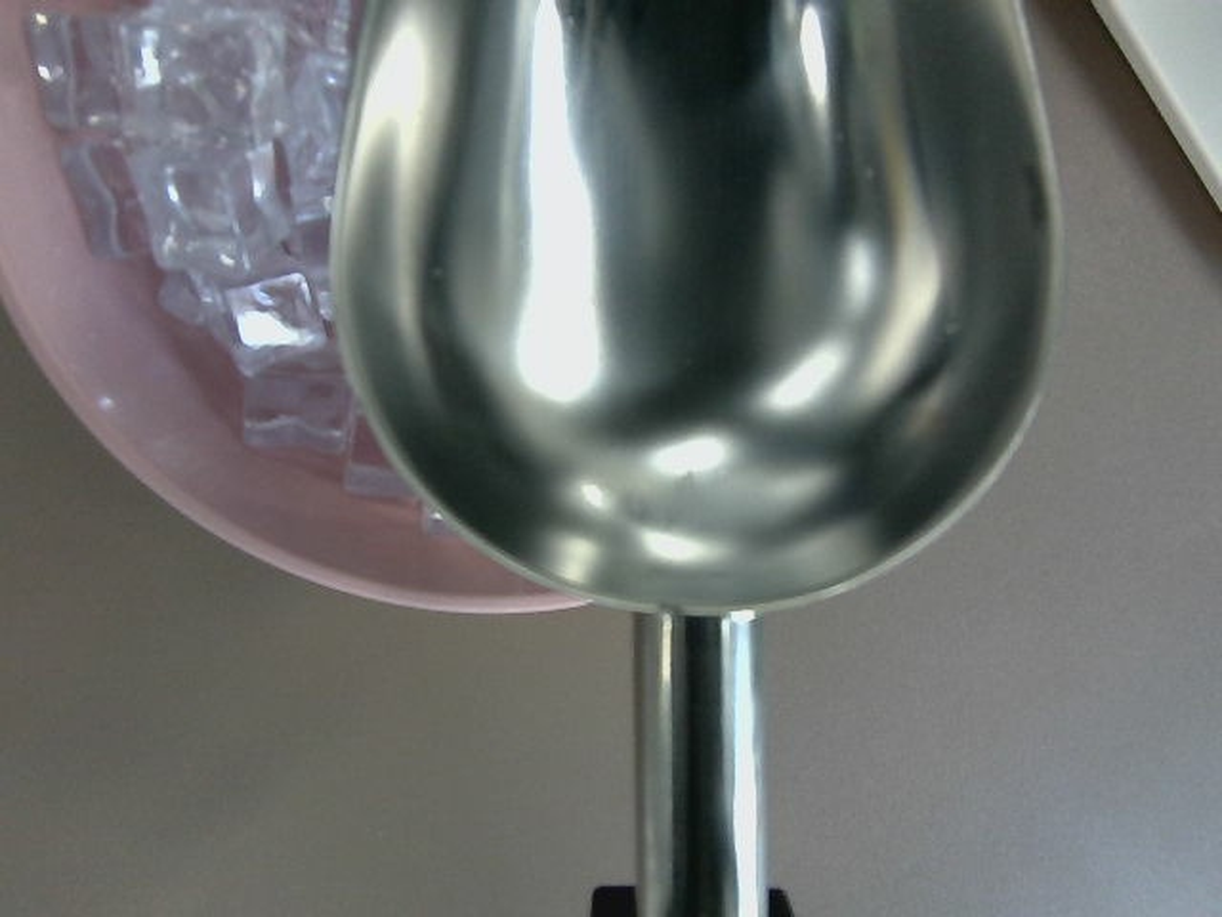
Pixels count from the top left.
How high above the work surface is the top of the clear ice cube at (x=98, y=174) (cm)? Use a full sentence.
Measured up from the work surface, the highest point of the clear ice cube at (x=98, y=174) is at 7.1 centimeters.
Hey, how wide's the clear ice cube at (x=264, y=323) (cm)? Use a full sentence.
The estimated width of the clear ice cube at (x=264, y=323) is 2.2 centimeters.
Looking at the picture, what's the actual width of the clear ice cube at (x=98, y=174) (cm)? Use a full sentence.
For the clear ice cube at (x=98, y=174), the width is 1.1 centimeters.
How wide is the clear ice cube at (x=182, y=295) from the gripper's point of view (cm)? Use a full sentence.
In reality, the clear ice cube at (x=182, y=295) is 1.2 centimeters wide.
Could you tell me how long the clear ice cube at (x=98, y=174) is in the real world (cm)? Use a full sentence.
At its longest, the clear ice cube at (x=98, y=174) measures roughly 2.5 centimeters.
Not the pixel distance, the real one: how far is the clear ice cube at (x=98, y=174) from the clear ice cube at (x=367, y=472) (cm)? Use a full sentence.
The vector from the clear ice cube at (x=98, y=174) to the clear ice cube at (x=367, y=472) has a length of 8.3 centimeters.
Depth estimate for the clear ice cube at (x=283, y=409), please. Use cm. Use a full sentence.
From the lens, the clear ice cube at (x=283, y=409) is about 19.9 centimeters away.
